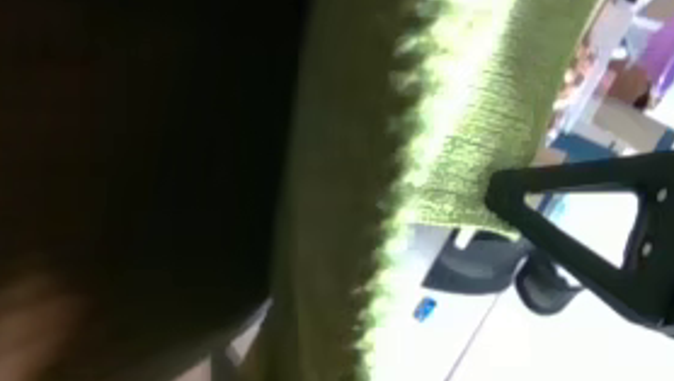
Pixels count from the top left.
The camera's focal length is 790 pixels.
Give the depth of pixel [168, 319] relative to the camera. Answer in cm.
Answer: 14.4
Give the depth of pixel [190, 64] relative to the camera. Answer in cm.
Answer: 9.5
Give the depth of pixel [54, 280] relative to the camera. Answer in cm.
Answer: 9.3
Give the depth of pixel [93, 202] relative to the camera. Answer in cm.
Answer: 9.1
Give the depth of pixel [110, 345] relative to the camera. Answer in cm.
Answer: 12.2
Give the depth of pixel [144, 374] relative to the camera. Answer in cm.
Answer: 14.9
